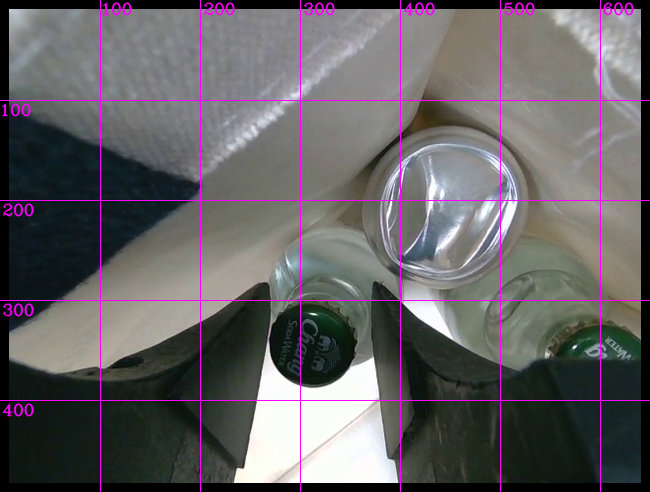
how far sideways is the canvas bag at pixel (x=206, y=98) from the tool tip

Left 0.7 cm.

